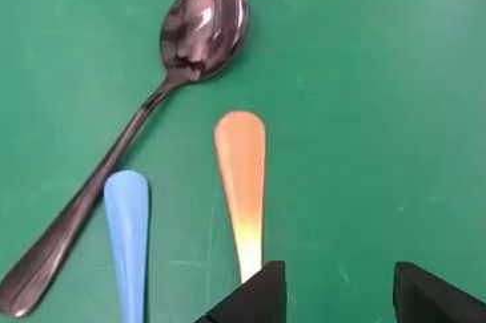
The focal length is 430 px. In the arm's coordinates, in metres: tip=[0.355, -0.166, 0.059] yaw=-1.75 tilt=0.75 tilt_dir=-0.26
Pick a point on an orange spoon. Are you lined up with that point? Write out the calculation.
Orange spoon: pixel (241, 189)
Spot straight below the gripper: (316, 316)
Error right in the image ≈ -0.032 m
Error up in the image ≈ 0.051 m
Image right, in the arm's axes = (cos(yaw), sin(yaw)) = (cos(-1.75), sin(-1.75)) = (-0.178, -0.984)
Image up, in the arm's axes = (-sin(yaw), cos(yaw)) = (0.984, -0.178)
Move = error right × image right + error up × image up = -0.032 × (-0.178, -0.984) + 0.051 × (0.984, -0.178) = (0.056, 0.022) m
Target = tip + move = (0.355, -0.166) + (0.056, 0.022) = (0.411, -0.144) m
Length of the move = √(0.056² + 0.022²) = 0.060 m
Lined up (within 0.02 m)? 0.060 ≥ 0.02, so no
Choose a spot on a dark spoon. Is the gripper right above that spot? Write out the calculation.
Dark spoon: pixel (125, 137)
Spot straight below the gripper: (316, 316)
Error right in the image ≈ -0.081 m
Error up in the image ≈ 0.073 m
Image right, in the arm's axes = (cos(yaw), sin(yaw)) = (cos(-1.75), sin(-1.75)) = (-0.178, -0.984)
Image up, in the arm's axes = (-sin(yaw), cos(yaw)) = (0.984, -0.178)
Move = error right × image right + error up × image up = -0.081 × (-0.178, -0.984) + 0.073 × (0.984, -0.178) = (0.086, 0.067) m
Target = tip + move = (0.355, -0.166) + (0.086, 0.067) = (0.441, -0.099) m
Length of the move = √(0.086² + 0.067²) = 0.109 m
Lined up (within 0.02 m)? 0.109 ≥ 0.02, so no
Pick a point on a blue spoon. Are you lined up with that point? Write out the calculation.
Blue spoon: pixel (127, 255)
Spot straight below the gripper: (316, 316)
Error right in the image ≈ -0.074 m
Error up in the image ≈ 0.022 m
Image right, in the arm's axes = (cos(yaw), sin(yaw)) = (cos(-1.75), sin(-1.75)) = (-0.178, -0.984)
Image up, in the arm's axes = (-sin(yaw), cos(yaw)) = (0.984, -0.178)
Move = error right × image right + error up × image up = -0.074 × (-0.178, -0.984) + 0.022 × (0.984, -0.178) = (0.035, 0.069) m
Target = tip + move = (0.355, -0.166) + (0.035, 0.069) = (0.390, -0.097) m
Length of the move = √(0.035² + 0.069²) = 0.077 m
Lined up (within 0.02 m)? 0.077 ≥ 0.02, so no
